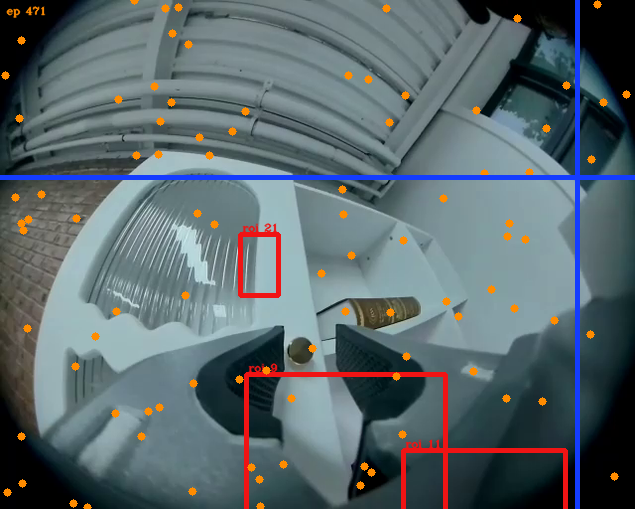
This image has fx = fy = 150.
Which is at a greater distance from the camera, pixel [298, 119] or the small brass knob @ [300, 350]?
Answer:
Pixel [298, 119]
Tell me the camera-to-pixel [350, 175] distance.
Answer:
1038 mm
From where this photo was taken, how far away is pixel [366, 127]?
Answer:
1020 mm
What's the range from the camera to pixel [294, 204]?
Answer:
240 mm
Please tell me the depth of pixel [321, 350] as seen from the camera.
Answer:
124 mm
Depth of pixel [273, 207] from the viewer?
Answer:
215 mm
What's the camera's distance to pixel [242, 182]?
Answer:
224 mm
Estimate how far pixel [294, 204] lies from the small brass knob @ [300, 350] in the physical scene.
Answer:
207 mm
